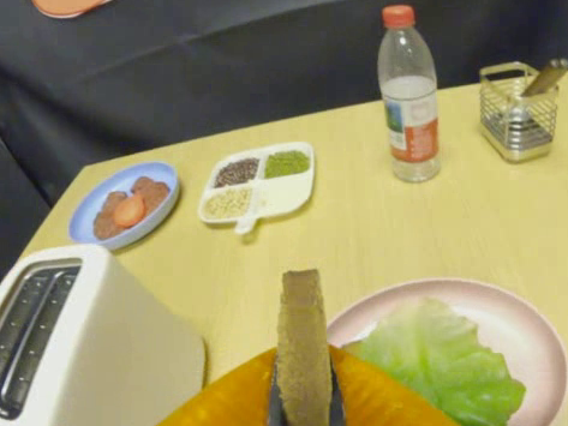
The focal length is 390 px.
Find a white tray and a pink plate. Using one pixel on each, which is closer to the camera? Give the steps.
White tray: at (277, 196), depth ≈ 49.8 cm
Pink plate: at (518, 334), depth ≈ 25.8 cm
Comparison: 25.8 < 49.8
Closer: pink plate
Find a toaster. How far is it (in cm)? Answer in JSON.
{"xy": [81, 366], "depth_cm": 16.2}
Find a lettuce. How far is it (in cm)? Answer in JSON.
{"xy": [476, 402], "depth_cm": 18.8}
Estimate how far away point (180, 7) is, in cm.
66.7
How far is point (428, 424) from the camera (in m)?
0.08
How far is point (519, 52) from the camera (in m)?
0.73
